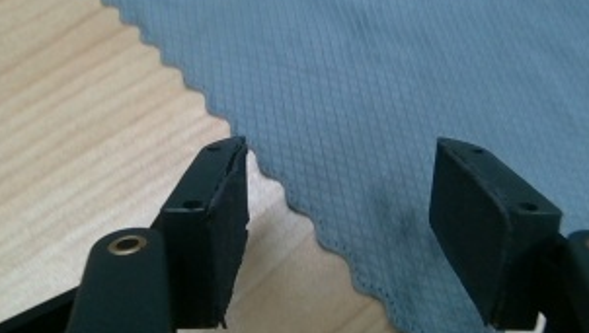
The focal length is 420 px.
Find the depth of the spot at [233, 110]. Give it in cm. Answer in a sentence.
The distance from the camera to the spot at [233, 110] comes out to 13.2cm.
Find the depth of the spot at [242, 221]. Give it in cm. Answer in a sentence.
The distance from the camera to the spot at [242, 221] comes out to 10.5cm.
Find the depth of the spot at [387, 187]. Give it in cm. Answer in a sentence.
The distance from the camera to the spot at [387, 187] comes out to 11.8cm.
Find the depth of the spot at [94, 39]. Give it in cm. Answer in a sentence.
The distance from the camera to the spot at [94, 39] comes out to 14.8cm.
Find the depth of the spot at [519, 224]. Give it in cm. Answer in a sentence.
The distance from the camera to the spot at [519, 224] comes out to 6.7cm.
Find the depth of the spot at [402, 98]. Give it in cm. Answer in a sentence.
The distance from the camera to the spot at [402, 98] comes out to 13.1cm.
